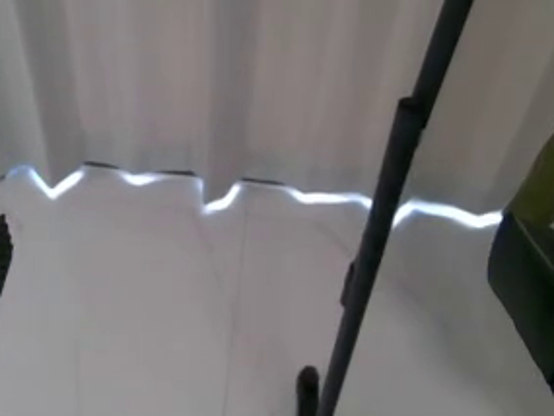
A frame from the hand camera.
Looking at this photo, is the spot at (446, 245) farther from the camera than the spot at (247, 372)? (yes/no)
yes
At what distance from the camera does the spot at (477, 131) appear? (in m)
1.40 meters
How much distance separates the camera from the spot at (541, 115)? (in m)
1.36 meters
